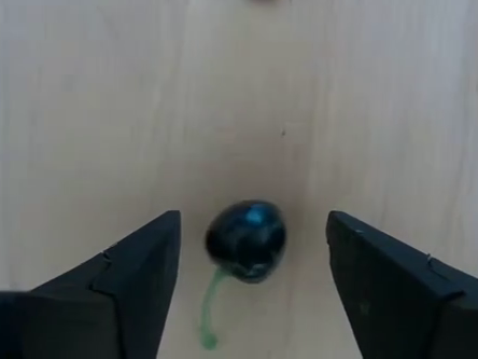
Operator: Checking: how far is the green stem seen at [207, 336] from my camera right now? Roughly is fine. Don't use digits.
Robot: Five inches.
